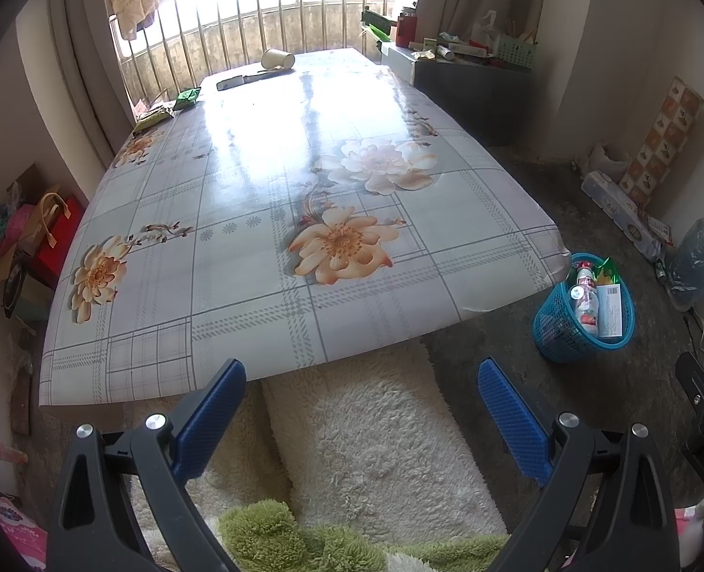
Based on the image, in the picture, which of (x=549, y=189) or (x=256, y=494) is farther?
(x=549, y=189)

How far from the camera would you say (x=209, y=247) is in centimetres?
24.1

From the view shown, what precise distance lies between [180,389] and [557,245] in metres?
0.347

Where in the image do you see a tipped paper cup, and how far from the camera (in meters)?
(277,59), 0.617 meters

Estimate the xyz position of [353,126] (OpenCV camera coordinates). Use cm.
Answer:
(0.1, -20.9, 34.4)

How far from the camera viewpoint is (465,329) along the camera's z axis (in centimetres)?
69.5

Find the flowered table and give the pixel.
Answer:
[267, 273]

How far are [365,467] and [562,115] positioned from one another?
56.09 inches

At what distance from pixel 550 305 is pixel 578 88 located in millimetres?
1017

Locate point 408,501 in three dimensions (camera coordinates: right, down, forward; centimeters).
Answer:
(3.6, 14.2, 15.1)

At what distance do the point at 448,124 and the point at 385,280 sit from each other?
280 mm

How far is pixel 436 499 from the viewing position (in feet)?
0.493

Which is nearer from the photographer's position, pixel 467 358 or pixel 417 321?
pixel 417 321

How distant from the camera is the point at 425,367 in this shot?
0.200 meters

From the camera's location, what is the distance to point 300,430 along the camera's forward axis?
18.3 cm

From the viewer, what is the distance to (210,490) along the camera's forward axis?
0.530 feet

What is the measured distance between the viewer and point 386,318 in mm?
201

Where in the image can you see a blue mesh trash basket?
(559, 330)

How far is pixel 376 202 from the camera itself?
0.858 ft

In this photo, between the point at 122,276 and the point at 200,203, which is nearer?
the point at 122,276
